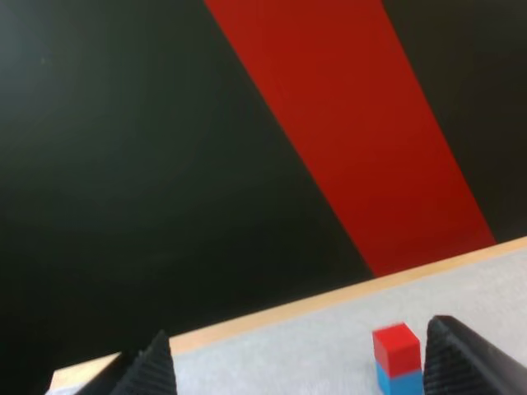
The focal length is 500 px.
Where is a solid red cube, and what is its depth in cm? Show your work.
Location: (396, 345)
Edges: (391, 327), (403, 373)
Apparent span = √((403 - 391)² + (373 - 327)²) = 48 px
True span ≈ 5.1 cm
Depth = focal length × true span / apparent span = 500 × 5.1 / 48 = 53.1 cm
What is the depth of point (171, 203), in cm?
102.3
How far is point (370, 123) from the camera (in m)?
1.048
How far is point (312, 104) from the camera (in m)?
1.009
